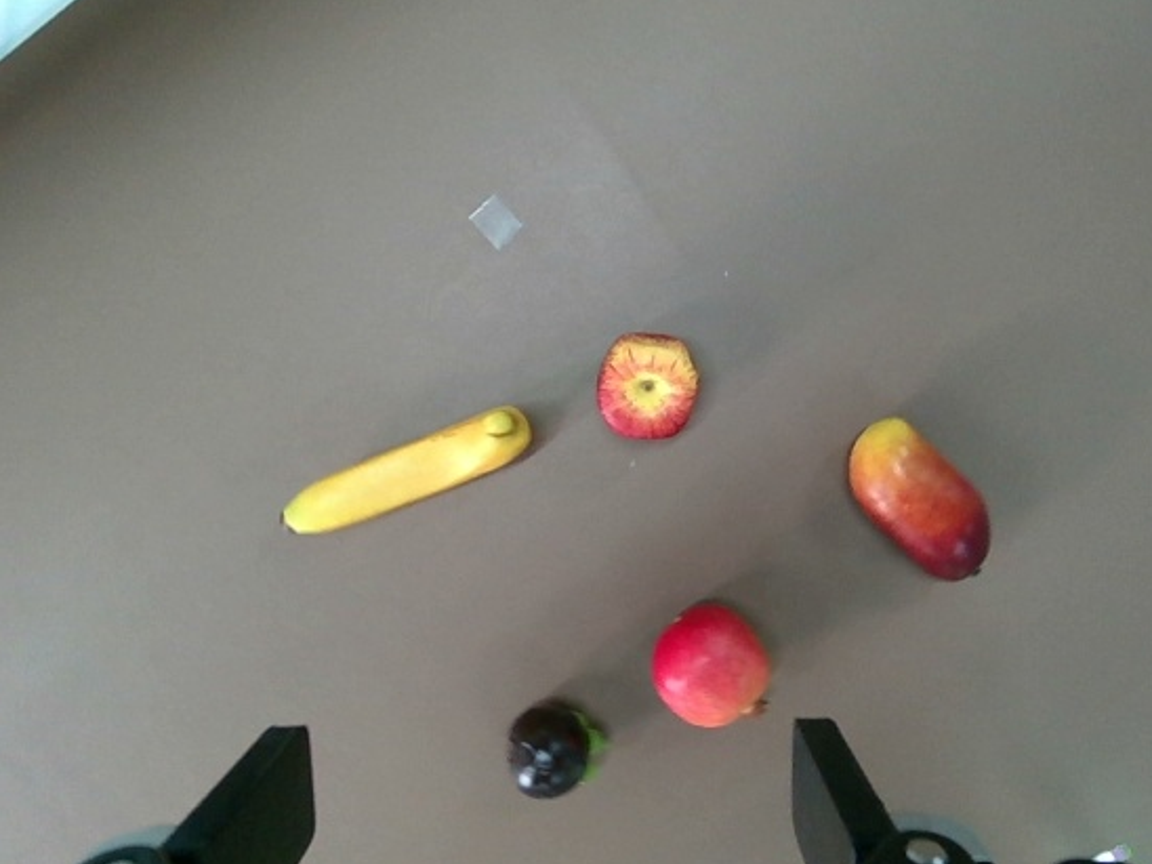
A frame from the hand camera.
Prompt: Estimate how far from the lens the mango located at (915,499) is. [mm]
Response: About 526 mm.

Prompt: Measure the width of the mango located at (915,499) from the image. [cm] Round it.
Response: Probably around 6 cm.

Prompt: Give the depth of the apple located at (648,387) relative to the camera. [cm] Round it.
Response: It's 51 cm away.

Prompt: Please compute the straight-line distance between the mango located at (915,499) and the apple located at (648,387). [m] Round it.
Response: Just about 0.19 m.

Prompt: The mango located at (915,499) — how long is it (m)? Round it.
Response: I'd guess 0.12 m.

